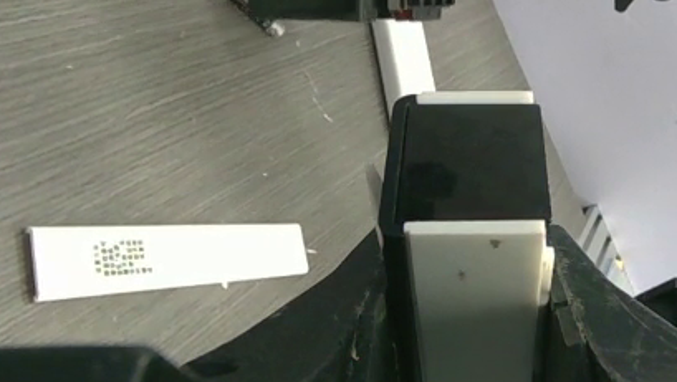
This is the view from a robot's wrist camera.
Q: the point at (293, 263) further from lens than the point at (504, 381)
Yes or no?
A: Yes.
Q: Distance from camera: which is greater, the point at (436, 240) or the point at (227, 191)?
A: point at (227, 191)
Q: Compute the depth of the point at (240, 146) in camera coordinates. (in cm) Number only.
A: 40.5
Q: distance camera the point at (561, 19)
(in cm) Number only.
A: 75.7
